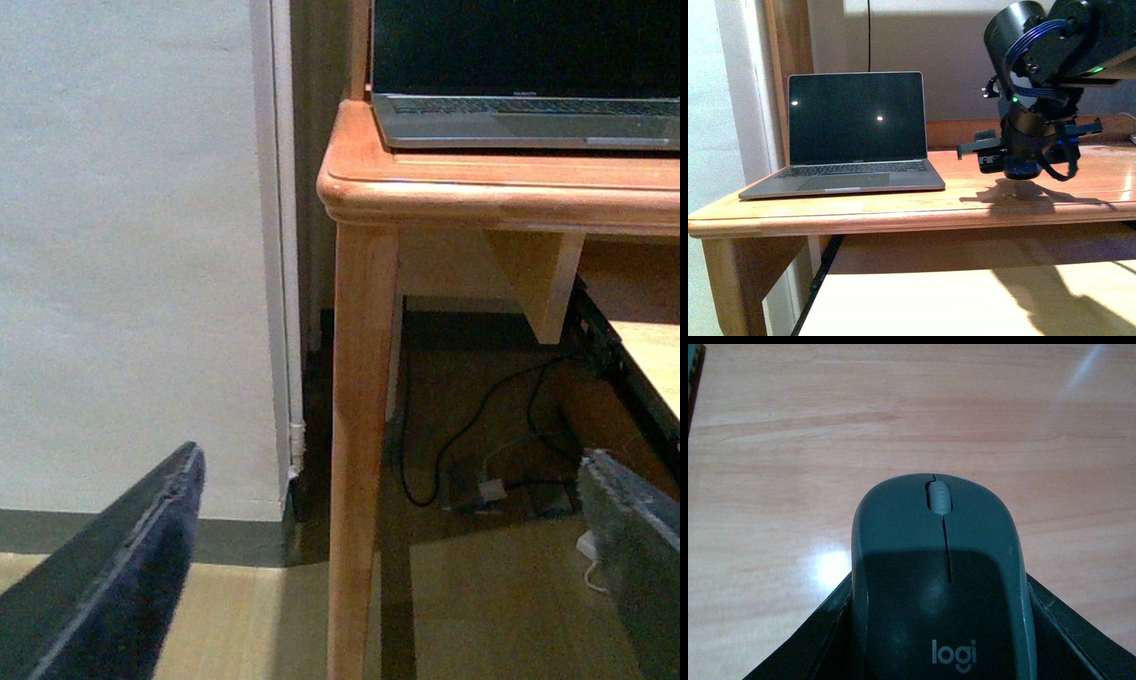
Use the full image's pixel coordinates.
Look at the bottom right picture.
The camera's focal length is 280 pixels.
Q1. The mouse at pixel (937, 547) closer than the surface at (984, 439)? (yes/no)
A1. yes

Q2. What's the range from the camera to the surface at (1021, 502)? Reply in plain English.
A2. The camera sees the surface at (1021, 502) at a depth of 18.3 cm.

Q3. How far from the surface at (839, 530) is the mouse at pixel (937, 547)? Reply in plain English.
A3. As the crow flies, the mouse at pixel (937, 547) to the surface at (839, 530) is 8.6 cm.

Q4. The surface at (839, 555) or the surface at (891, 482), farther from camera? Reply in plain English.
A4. Of the two, the surface at (839, 555) and the surface at (891, 482), the farther is the surface at (839, 555).

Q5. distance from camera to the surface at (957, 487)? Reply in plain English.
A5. The surface at (957, 487) sits 9.8 cm from the camera.

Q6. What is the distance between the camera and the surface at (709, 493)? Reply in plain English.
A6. The distance between the lens and the surface at (709, 493) is 15.3 cm.

